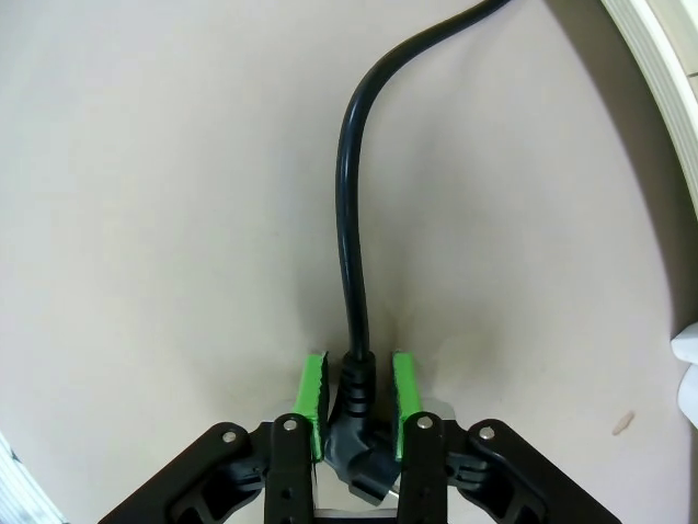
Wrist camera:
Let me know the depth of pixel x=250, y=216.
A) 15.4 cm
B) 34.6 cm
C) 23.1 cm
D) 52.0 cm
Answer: A)
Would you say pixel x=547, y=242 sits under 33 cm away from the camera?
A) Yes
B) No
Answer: A)
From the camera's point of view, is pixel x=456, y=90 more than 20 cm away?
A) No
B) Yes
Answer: A)
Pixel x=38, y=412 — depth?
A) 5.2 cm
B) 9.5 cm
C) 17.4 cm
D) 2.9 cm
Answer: C)
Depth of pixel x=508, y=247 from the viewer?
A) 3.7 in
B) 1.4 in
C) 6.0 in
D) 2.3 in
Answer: C)
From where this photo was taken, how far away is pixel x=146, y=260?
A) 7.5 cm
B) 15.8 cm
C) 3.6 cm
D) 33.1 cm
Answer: B)
